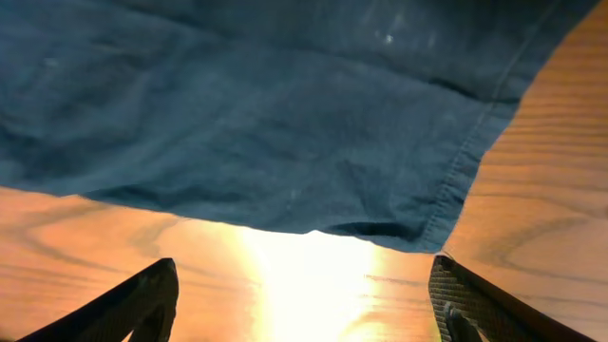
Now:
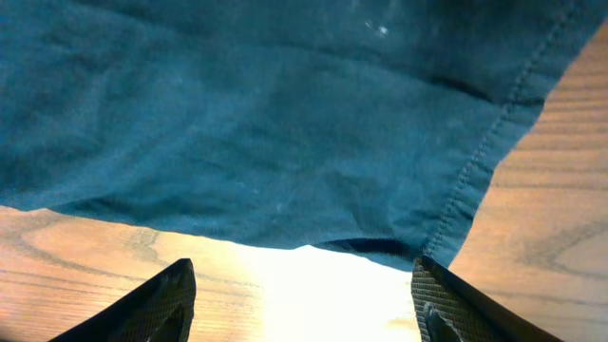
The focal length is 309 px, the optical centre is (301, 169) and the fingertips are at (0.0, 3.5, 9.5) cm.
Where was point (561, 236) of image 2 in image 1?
[510, 237]
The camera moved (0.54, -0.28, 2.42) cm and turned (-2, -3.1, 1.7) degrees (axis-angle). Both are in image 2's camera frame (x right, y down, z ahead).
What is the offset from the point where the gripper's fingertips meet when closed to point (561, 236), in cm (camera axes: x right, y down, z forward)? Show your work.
In image 1: (510, 237)
Lens distortion: small
Corrected for the turn = (510, 237) rotated by (2, 3.1, -1.7) degrees = (536, 222)
Shift in x = 536 − 561 = -25 px
Pixels from centre = 536 − 301 = 235 px
Depth = (focal length × move right − pixels from centre × move ahead) / shift = (309 × 0.54 − 235 × 2.42) / (-25) = (166.86 − 568.7) / (-25) = -401.84 / (-25) = 16.1 cm
Right of the camera ≈ 13.8 cm
Down from the camera ≈ 3.5 cm
From the fingertips = (right, down, depth) − fingertips = (13.8, 3.5, 16.1) − (0.0, 3.5, 9.5) = (13.8, 0.0, 6.6) cm
Would the fingertips close on that exact spot? no
